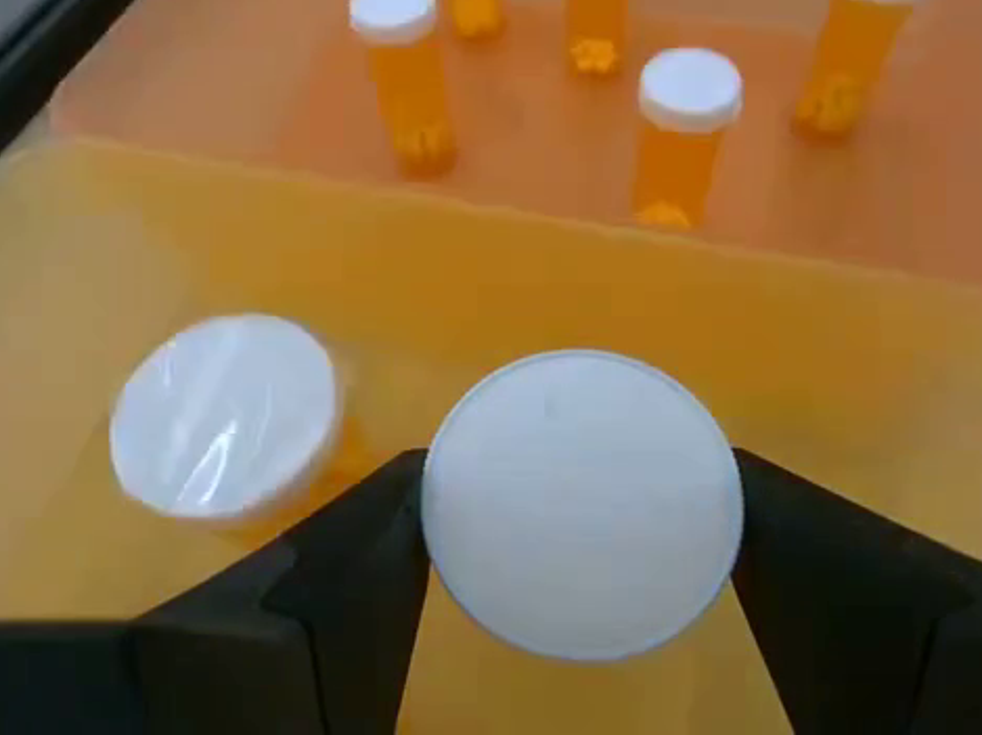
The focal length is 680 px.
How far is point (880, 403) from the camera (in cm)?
17.2
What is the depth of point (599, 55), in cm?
26.9
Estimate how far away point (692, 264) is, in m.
0.149
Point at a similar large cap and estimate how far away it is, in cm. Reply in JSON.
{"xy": [229, 417], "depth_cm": 12.9}
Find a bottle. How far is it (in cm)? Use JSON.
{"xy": [578, 503], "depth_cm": 9.2}
